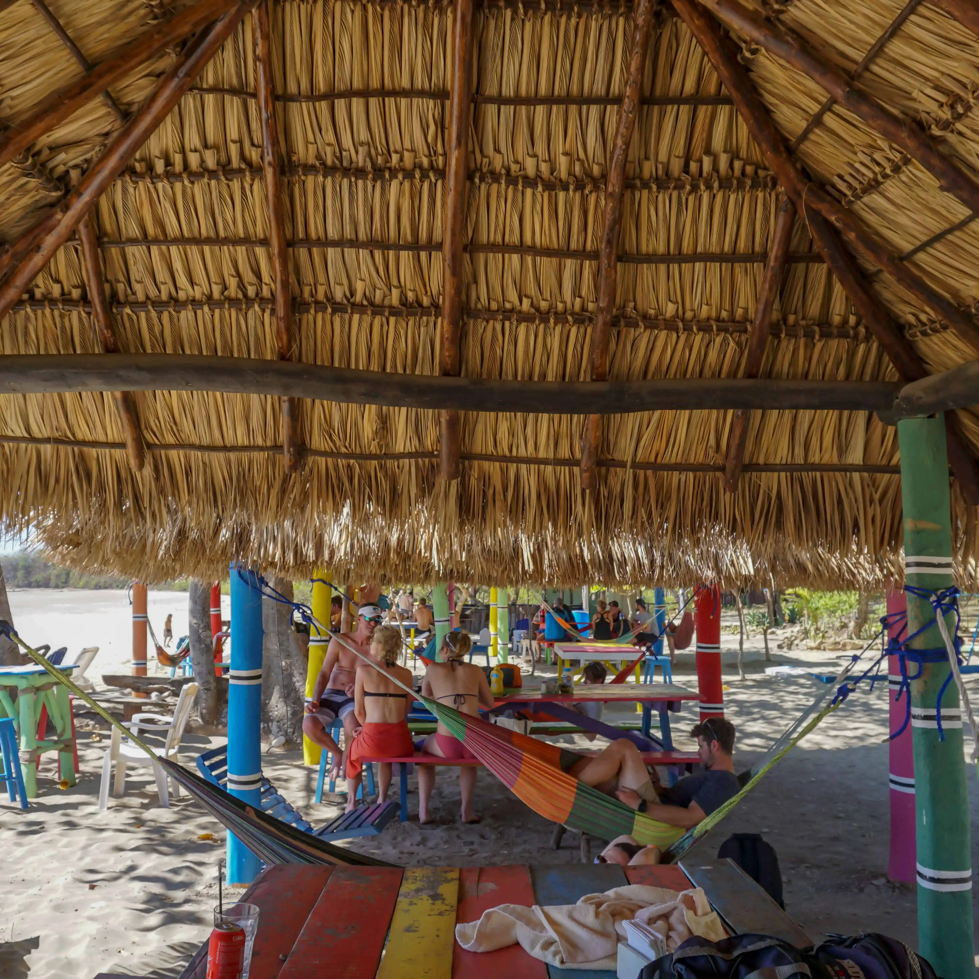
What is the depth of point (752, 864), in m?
3.05
